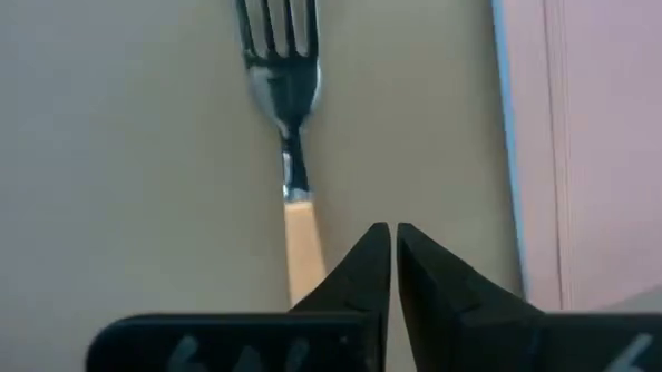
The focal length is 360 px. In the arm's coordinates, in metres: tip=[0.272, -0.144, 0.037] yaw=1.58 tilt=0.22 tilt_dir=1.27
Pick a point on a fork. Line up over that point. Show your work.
Fork: at (283, 72)
Spot straight below the gripper: (361, 177)
Offset right in the picture ≈ -0.029 m
Offset up in the picture ≈ 0.043 m
Picture right, in the arm's axes = (cos(yaw), sin(yaw)) = (cos(1.58), sin(1.58)) = (-0.009, 1.000)
Picture up, in the arm's axes = (-sin(yaw), cos(yaw)) = (-1.000, -0.009)
Move = offset right × picture right + offset up × picture up = -0.029 × (-0.009, 1.000) + 0.043 × (-1.000, -0.009) = (-0.043, -0.029) m
Target = tip + move = (0.272, -0.144) + (-0.043, -0.029) = (0.229, -0.173) m
Distance to move = √((-0.043)² + (-0.029)²) = 0.052 m
Lined up before moving (within 0.02 m)? 0.052 ≥ 0.02, so no
